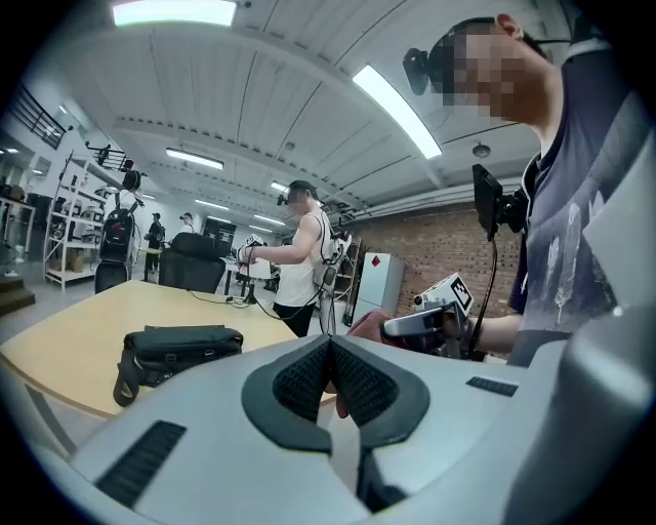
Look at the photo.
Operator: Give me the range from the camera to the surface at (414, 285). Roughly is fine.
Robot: About 250 cm
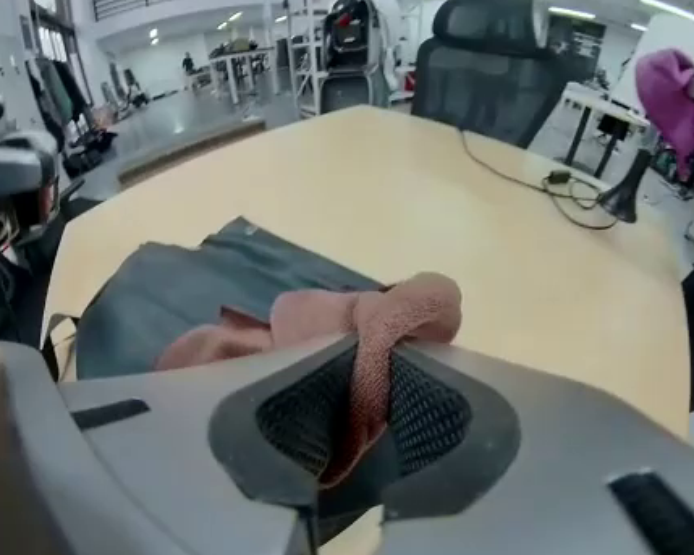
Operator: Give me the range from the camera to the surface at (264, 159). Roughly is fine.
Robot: About 51 cm
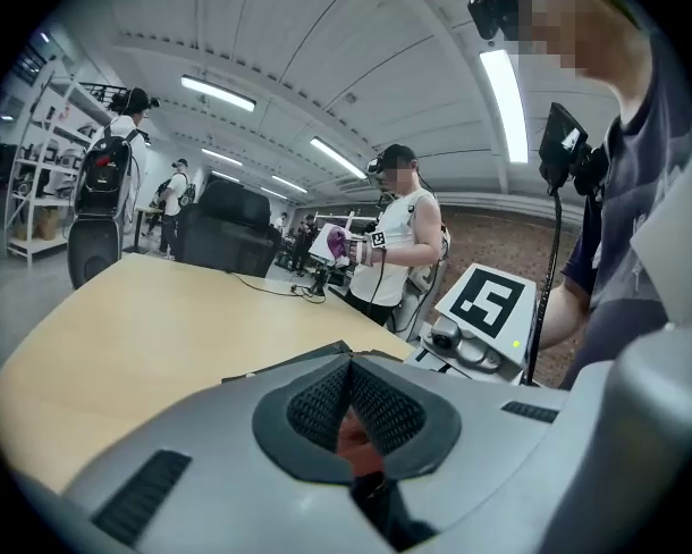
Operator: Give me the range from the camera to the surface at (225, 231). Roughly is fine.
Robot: About 71 cm
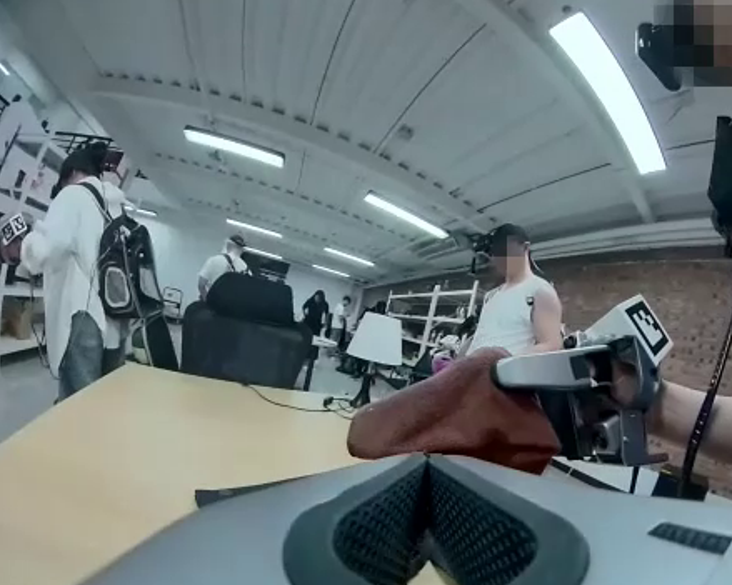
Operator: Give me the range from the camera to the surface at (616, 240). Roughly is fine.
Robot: About 181 cm
